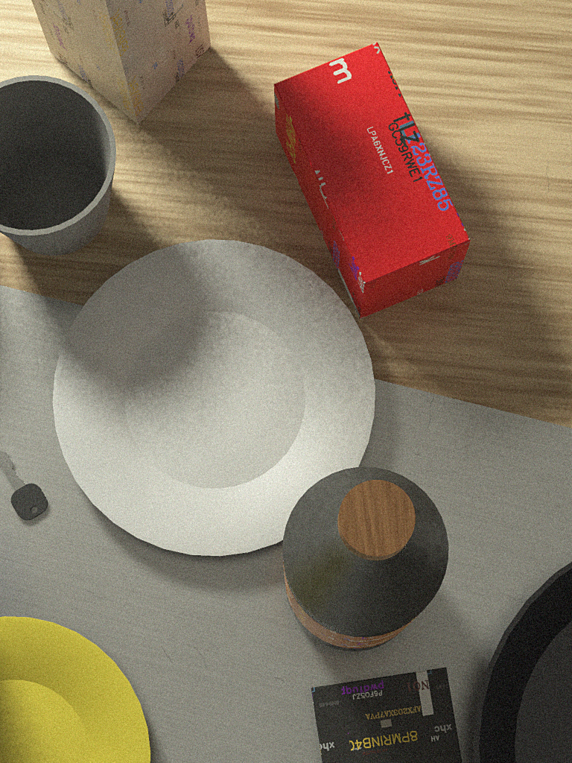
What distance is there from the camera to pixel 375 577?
28.29 inches

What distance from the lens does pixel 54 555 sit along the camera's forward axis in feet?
3.136

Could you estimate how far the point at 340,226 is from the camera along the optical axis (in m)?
0.913

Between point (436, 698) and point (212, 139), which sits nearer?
point (436, 698)

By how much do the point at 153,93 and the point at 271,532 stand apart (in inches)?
10.55

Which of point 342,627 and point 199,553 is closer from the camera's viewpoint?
point 342,627

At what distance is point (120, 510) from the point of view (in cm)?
94.5

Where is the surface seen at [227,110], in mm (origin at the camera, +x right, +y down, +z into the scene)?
(-35, -162, 1009)

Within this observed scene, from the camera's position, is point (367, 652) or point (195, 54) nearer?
point (367, 652)

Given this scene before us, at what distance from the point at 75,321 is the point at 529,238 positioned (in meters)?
0.270

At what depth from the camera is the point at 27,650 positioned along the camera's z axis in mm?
934

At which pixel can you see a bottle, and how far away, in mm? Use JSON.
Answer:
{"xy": [363, 557], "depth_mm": 668}

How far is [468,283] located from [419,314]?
0.035 m

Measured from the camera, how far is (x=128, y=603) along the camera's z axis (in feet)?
3.117

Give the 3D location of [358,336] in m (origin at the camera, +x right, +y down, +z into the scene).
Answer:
(0.042, -0.026, 0.964)

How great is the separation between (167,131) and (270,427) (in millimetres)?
191

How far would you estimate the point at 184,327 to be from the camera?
97.8cm

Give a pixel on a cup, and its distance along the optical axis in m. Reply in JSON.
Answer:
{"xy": [53, 165], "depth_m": 0.999}

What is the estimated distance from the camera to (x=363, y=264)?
0.908 meters
